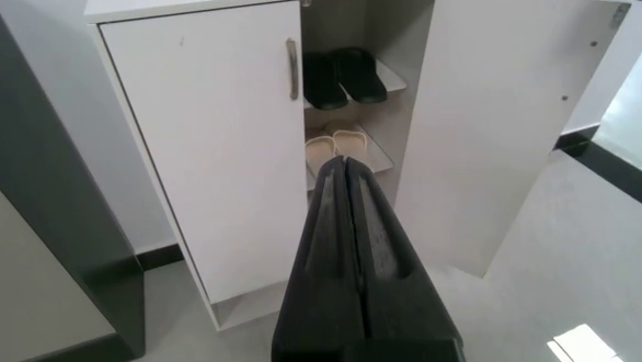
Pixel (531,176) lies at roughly 621 millimetres from the camera.
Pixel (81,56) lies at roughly 645 millimetres from the camera.
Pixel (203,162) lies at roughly 556 millimetres from the camera.
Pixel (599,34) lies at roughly 461 millimetres from the camera.
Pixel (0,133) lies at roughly 491 millimetres from the camera.
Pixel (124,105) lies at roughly 464 millimetres from the camera.
